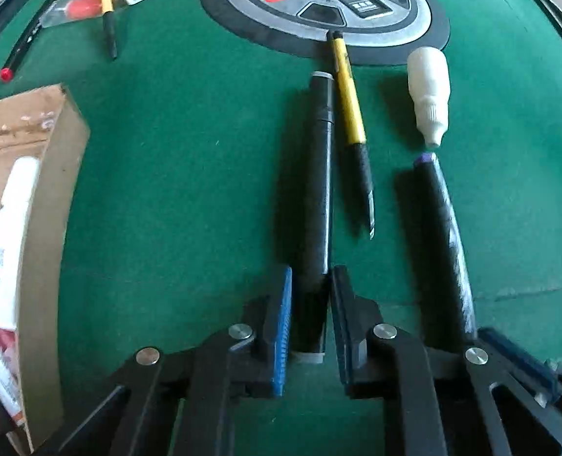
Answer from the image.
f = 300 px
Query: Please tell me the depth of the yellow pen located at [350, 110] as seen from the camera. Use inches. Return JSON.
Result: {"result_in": 5.9}
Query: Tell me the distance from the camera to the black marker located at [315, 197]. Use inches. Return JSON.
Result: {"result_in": 5.1}
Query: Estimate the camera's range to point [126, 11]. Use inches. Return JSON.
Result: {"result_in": 7.1}
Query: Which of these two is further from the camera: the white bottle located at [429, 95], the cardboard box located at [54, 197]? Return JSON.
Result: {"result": "white bottle"}
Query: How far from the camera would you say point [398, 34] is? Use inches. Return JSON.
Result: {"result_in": 7.2}
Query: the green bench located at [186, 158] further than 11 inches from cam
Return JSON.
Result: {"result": false}
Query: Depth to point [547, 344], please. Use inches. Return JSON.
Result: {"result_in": 4.9}
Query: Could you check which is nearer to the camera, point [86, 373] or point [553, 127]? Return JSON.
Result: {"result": "point [86, 373]"}
